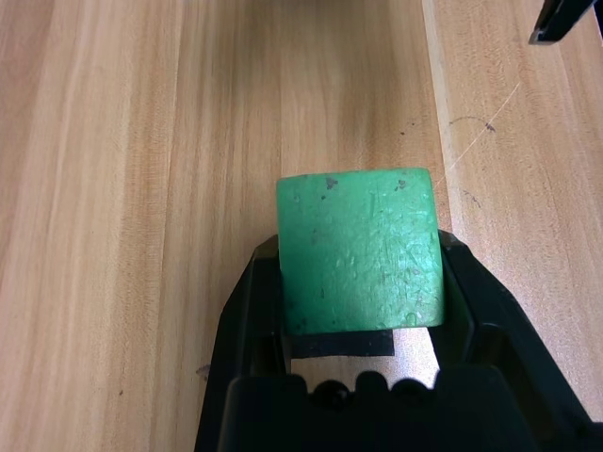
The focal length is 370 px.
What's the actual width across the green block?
I'd estimate 4.3 centimeters.
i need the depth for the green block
The green block sits about 10.0 centimeters away.
